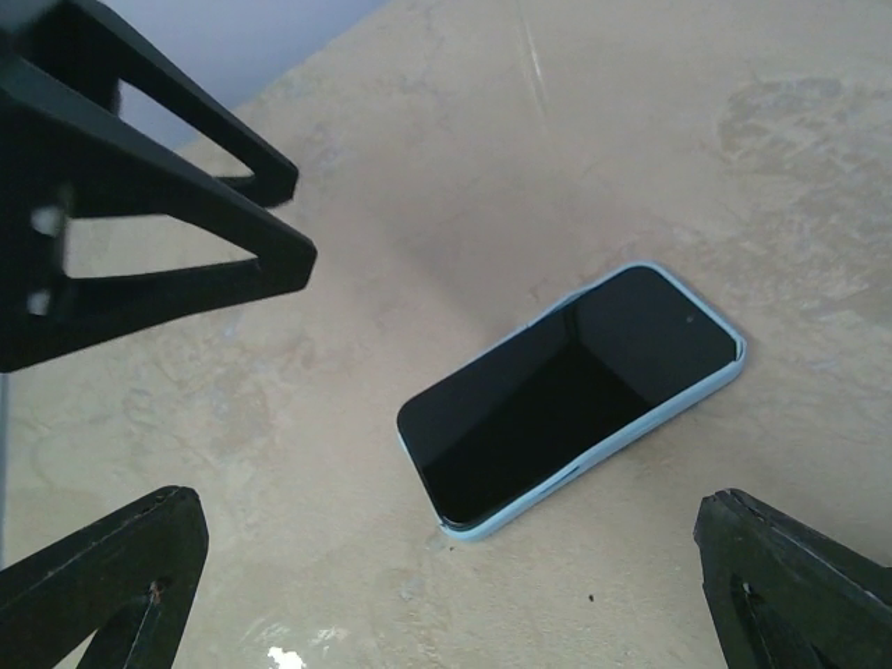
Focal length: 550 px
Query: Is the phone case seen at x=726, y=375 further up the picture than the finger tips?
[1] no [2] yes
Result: [2] yes
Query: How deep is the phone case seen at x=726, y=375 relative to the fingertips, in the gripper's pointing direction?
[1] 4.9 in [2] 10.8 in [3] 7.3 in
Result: [1] 4.9 in
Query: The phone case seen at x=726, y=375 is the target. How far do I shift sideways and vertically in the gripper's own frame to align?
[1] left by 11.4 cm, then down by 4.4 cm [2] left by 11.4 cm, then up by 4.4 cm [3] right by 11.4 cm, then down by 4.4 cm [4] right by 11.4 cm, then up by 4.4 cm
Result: [3] right by 11.4 cm, then down by 4.4 cm
